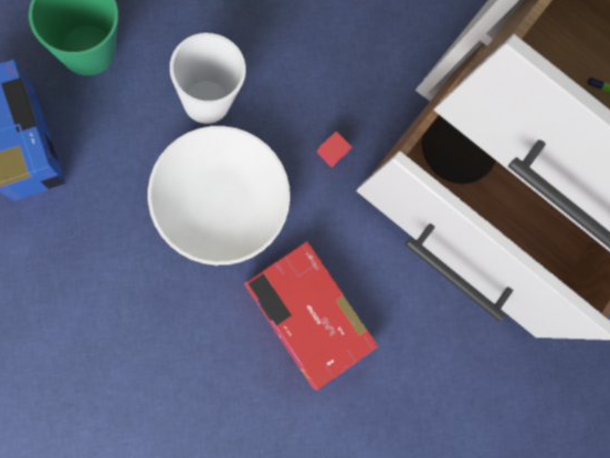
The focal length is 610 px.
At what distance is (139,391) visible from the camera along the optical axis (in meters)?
0.652

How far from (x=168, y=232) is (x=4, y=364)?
8.79 inches

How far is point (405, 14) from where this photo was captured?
2.551 feet

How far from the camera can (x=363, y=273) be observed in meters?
0.715

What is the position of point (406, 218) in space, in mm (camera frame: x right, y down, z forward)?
(111, -12, 683)

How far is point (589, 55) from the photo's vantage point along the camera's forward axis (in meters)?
0.615

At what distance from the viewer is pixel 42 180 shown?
631mm

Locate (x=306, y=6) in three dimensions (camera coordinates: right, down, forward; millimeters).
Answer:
(1, -279, 757)

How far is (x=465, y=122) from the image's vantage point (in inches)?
22.11

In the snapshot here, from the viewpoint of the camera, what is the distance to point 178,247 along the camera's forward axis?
0.650 meters

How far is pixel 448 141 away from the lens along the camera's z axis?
2.420 feet

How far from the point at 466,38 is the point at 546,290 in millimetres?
261

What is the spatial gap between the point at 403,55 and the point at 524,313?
13.39 inches

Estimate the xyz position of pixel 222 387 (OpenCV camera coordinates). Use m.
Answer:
(-0.091, 0.175, 0.667)

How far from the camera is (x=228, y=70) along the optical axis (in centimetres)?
67.5
